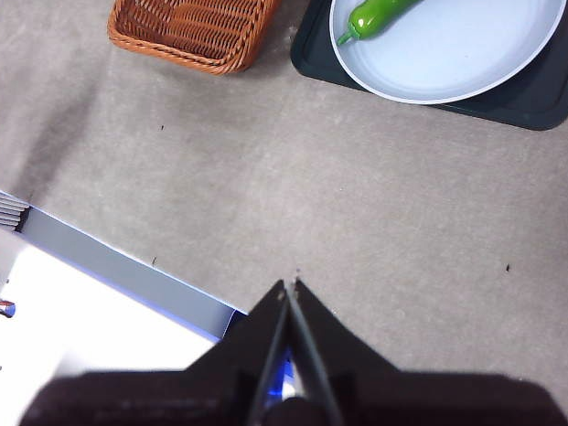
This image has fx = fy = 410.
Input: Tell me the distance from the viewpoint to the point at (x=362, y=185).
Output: 39.1 centimeters.
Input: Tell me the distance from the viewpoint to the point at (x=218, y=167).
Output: 45.4 centimeters.
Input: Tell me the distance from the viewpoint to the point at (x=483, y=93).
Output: 36.4 centimeters.
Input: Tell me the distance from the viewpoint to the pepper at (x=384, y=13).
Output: 38.6 centimeters.
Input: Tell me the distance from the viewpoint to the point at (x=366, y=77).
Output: 39.4 centimeters.
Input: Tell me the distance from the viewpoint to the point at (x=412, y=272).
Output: 36.0 centimeters.
